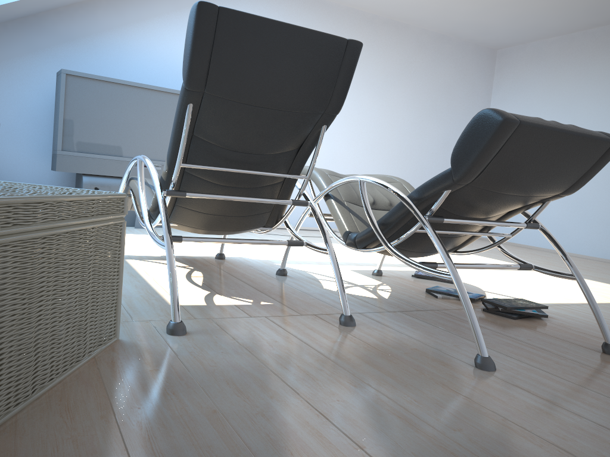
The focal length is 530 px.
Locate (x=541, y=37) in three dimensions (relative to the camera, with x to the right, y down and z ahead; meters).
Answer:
(3.28, -2.65, 7.32)

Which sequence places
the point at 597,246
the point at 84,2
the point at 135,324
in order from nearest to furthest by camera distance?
the point at 135,324 → the point at 84,2 → the point at 597,246

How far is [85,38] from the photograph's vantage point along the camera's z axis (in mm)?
5453

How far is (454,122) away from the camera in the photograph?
7907 millimetres

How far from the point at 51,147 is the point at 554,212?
6.25 meters

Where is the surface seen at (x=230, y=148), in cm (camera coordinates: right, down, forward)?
(-34, -36, 238)

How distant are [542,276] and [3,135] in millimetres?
5250

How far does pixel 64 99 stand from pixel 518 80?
6161 mm

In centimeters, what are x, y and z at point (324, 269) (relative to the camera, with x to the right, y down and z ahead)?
(14, 30, 380)

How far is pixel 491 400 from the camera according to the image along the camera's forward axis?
161 cm

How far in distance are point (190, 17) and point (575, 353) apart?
208cm

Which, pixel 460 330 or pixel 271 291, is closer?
pixel 460 330

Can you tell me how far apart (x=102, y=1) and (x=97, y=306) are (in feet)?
15.9

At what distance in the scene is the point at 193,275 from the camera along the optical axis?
10.3ft

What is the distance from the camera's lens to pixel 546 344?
2.32m

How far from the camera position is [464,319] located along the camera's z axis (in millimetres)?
2665

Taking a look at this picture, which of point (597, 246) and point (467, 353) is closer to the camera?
point (467, 353)

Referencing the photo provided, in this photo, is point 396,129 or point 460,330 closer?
point 460,330

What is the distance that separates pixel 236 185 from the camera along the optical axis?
2.53 m

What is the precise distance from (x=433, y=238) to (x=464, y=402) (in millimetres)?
759

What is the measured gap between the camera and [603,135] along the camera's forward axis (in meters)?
2.20

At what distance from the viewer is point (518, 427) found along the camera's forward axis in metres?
1.43

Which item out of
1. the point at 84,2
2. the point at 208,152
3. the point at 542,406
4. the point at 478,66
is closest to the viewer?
the point at 542,406
